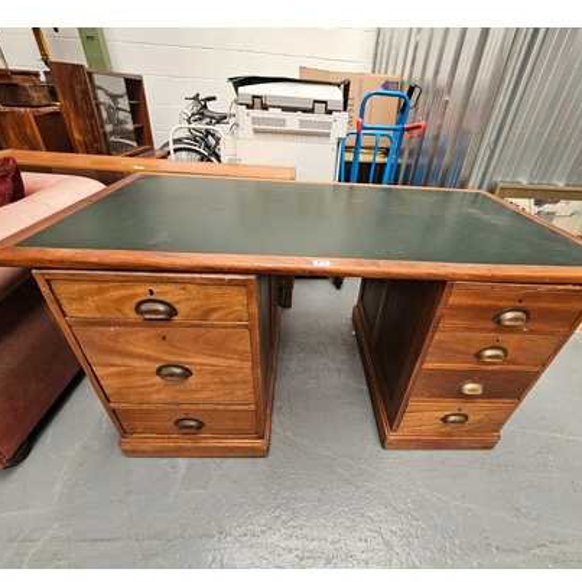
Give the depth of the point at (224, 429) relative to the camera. 102.6 centimeters
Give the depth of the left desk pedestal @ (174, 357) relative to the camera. 86.4 centimeters
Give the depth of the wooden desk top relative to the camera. 85.7 centimeters
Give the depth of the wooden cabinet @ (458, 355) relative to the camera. 90.9 centimeters
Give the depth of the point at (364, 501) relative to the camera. 98.3 centimeters
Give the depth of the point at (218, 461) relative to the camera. 105.6 centimeters
